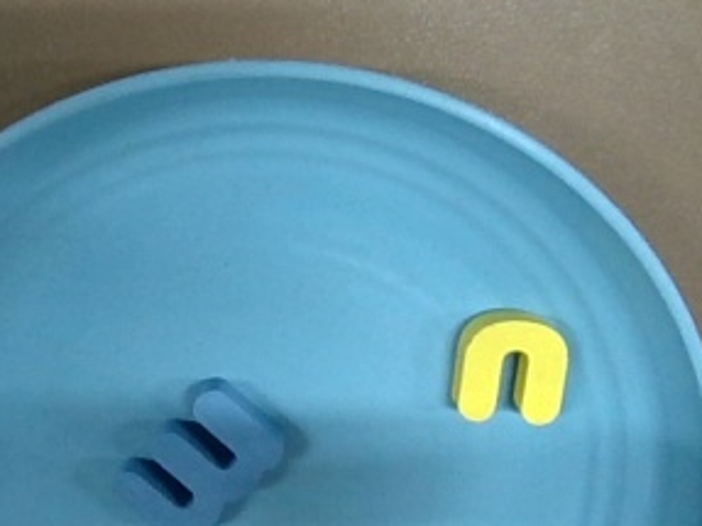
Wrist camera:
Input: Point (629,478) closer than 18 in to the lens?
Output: Yes
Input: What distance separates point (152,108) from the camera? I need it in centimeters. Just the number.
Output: 18.0
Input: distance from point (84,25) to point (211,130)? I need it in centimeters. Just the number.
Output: 3.5
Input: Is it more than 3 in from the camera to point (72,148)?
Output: Yes
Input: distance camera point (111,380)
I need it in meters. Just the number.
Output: 0.209
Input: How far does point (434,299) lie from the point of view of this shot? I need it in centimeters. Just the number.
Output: 21.1
